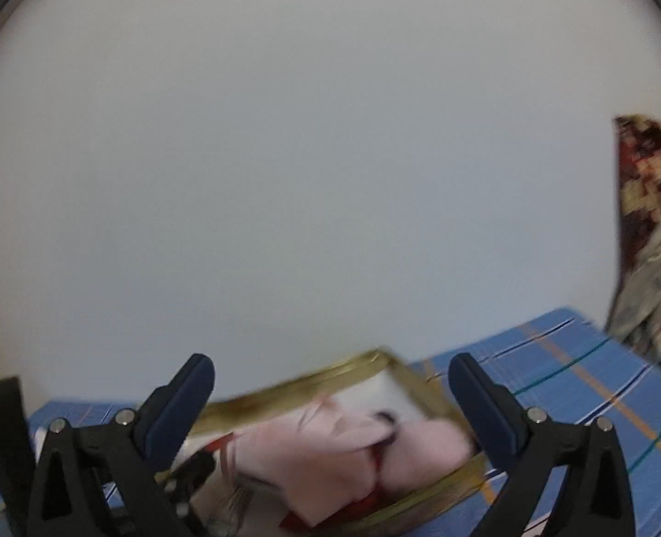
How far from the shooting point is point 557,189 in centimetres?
30.2

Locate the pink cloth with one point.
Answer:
(338,448)

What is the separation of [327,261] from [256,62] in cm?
24.8

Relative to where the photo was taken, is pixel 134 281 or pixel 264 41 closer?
pixel 264 41

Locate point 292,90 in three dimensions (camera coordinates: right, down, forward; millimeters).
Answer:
(-42, -196, 265)

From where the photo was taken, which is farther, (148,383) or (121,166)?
(148,383)

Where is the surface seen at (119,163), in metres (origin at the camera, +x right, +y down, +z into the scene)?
(-0.269, -0.134, 0.268)

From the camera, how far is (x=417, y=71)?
0.263m

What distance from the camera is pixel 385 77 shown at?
265mm

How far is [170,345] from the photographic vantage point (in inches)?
12.35

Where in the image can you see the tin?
(319, 379)

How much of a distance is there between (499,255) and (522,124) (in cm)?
18.4

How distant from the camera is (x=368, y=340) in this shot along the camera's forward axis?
327mm

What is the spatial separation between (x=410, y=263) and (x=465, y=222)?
86 mm

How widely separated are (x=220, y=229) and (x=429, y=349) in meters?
0.290

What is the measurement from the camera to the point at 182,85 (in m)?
0.254

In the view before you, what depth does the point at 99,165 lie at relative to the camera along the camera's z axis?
0.266 m

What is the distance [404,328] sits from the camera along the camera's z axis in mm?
327

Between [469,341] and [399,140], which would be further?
[469,341]
